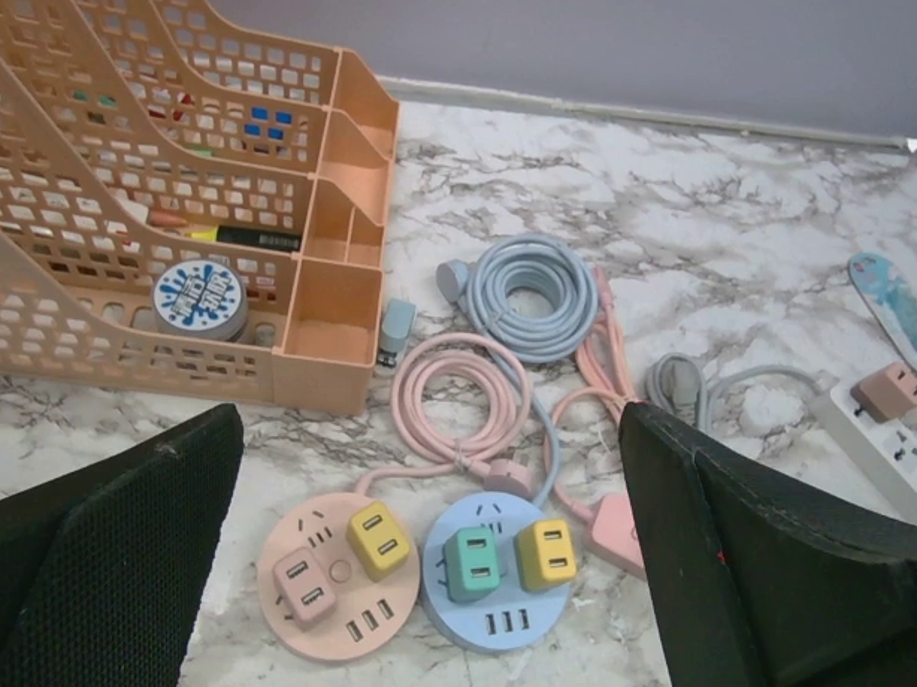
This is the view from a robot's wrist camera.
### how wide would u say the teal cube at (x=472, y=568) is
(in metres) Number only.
0.035

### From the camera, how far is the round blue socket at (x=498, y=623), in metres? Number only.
0.438

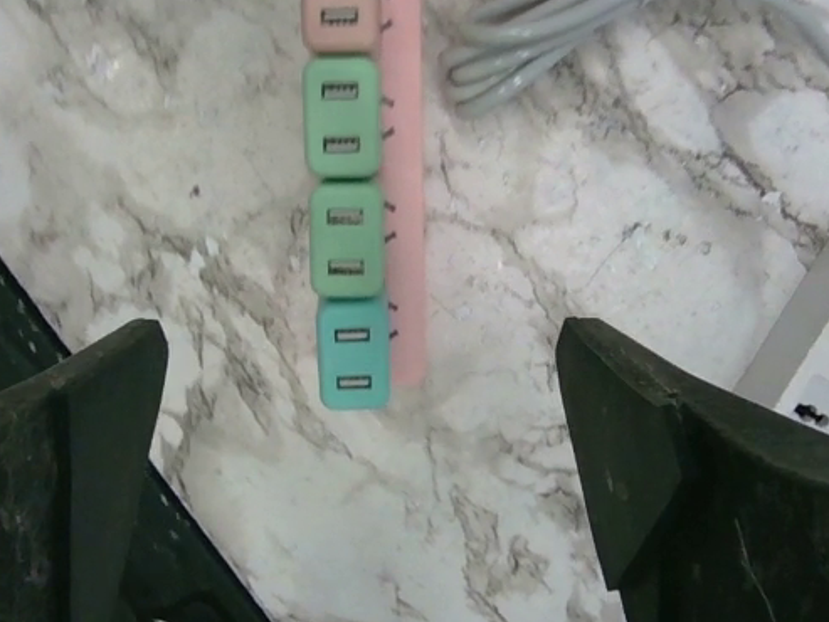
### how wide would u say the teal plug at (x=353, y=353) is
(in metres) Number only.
0.025

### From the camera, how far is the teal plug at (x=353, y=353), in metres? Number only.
0.261

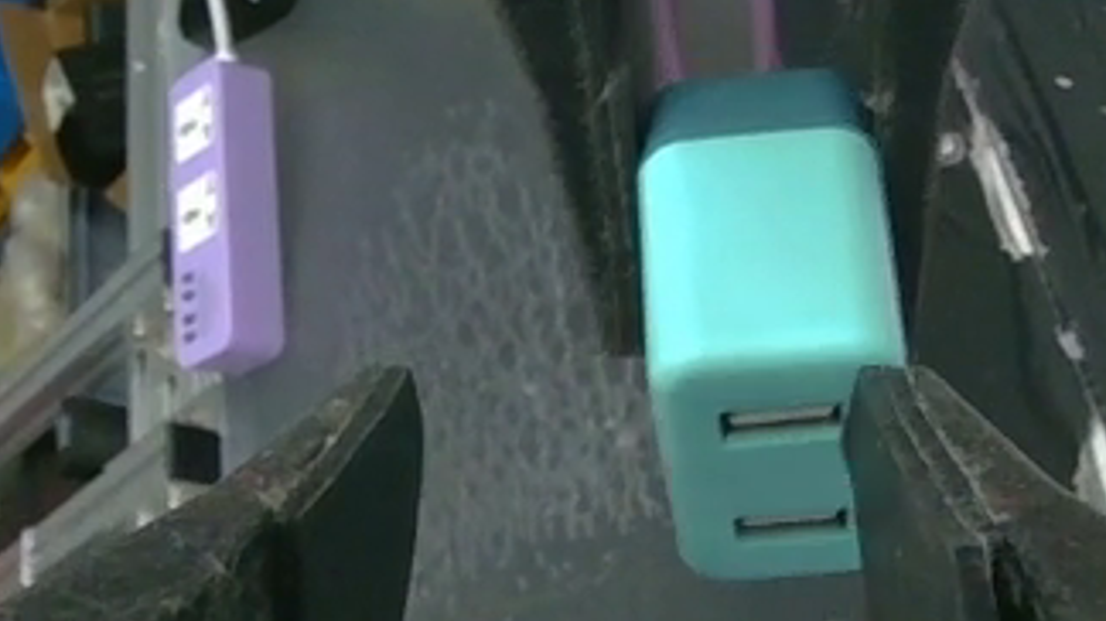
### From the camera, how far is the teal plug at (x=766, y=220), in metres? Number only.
0.156

